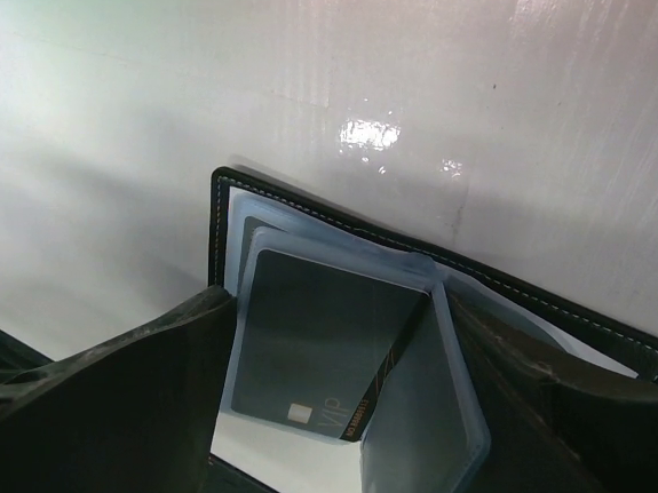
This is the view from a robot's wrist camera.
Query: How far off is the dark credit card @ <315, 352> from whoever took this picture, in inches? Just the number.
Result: 6.2
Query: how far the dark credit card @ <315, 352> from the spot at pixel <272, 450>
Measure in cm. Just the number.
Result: 11.0
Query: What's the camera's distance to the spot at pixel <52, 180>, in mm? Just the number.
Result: 223
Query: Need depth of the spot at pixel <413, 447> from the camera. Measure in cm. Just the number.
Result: 12.0
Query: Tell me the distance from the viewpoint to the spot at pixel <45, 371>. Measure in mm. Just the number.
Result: 79
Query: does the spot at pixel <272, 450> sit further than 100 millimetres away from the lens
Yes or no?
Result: Yes.
